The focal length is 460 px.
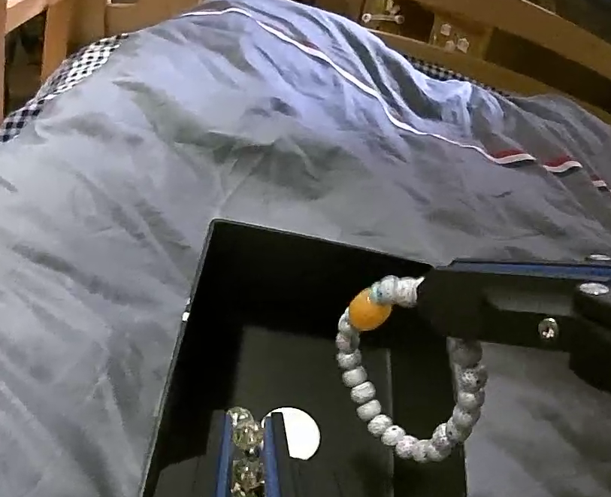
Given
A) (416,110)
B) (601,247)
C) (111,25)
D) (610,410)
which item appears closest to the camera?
(610,410)

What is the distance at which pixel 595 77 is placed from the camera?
32.41 inches

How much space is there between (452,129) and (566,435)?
0.378 meters

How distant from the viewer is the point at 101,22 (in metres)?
0.640

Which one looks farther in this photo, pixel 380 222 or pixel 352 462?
pixel 380 222

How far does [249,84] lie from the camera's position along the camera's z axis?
0.340 m

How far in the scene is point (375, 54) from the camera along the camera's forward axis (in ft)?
1.648

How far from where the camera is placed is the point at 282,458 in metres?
0.094

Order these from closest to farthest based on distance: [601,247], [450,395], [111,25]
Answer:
[450,395] < [601,247] < [111,25]

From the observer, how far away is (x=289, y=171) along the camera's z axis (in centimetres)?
31.4

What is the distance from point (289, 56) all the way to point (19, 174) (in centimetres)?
27.0

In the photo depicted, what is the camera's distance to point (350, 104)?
42.9cm

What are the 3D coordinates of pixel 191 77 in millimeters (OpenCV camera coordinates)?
(-80, -128, 319)

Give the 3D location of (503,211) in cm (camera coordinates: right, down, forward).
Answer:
(18.3, -3.9, 40.2)

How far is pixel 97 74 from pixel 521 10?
2.381ft

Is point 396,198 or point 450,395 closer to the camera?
point 450,395

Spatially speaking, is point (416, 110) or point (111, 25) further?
point (111, 25)

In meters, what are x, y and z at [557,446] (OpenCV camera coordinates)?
(0.163, 0.116, 0.241)

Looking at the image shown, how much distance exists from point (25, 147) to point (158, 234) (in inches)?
4.12

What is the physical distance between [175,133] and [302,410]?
0.190 m

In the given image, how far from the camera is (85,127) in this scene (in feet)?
0.864

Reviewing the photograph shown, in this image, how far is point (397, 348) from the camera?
260mm

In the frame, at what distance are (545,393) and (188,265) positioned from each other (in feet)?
0.791
